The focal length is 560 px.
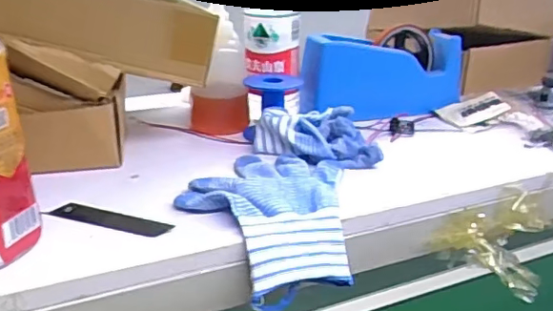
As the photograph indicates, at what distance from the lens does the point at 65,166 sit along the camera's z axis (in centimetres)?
49.1

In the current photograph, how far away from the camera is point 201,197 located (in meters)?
0.435

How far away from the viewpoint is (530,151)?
1.936ft

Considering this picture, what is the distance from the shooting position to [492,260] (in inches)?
19.73

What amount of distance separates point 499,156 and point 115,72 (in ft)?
1.265

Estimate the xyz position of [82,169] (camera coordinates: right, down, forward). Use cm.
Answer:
(-17.4, 1.2, 49.9)

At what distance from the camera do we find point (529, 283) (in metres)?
0.508

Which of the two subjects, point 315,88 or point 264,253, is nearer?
point 264,253

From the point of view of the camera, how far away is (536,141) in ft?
1.953

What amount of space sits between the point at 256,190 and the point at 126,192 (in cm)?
11.2

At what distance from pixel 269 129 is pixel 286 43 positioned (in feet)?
0.377

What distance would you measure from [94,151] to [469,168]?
1.179ft

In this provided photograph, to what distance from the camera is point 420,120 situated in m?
0.660

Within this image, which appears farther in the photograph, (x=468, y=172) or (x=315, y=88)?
(x=315, y=88)

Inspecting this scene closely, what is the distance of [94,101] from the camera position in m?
0.487

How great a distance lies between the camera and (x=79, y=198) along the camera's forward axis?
45.0 cm

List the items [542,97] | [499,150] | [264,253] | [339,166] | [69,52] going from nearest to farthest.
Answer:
[264,253]
[69,52]
[339,166]
[499,150]
[542,97]

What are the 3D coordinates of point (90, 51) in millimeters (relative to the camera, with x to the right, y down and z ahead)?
(-156, -86, 464)

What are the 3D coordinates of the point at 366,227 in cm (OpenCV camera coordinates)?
(7.3, 5.8, 45.0)

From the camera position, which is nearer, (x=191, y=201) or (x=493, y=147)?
(x=191, y=201)

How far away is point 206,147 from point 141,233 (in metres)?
0.173

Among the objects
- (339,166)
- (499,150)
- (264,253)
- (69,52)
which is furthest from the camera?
(499,150)

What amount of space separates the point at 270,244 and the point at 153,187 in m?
0.130
